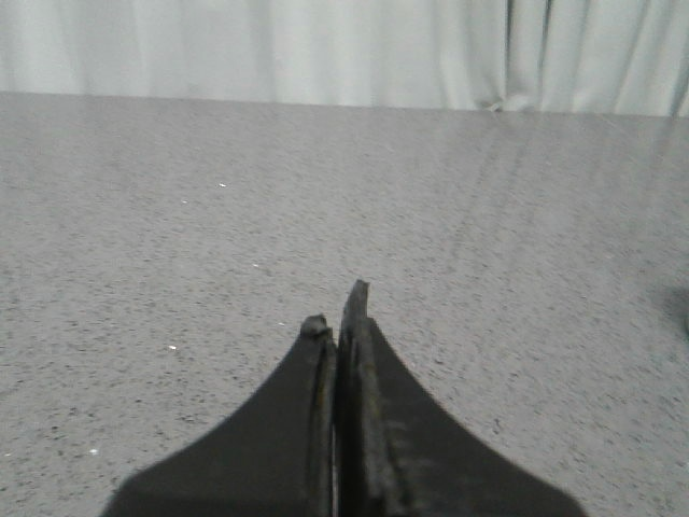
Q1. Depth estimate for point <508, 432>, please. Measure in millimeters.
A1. approx. 297 mm

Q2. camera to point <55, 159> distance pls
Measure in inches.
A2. approx. 22.5 in

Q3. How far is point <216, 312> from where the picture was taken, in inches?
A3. approx. 14.6 in

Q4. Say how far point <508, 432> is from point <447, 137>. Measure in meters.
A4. approx. 0.469 m

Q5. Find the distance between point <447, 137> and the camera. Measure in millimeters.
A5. approx. 698 mm

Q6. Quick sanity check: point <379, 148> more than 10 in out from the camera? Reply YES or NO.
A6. YES

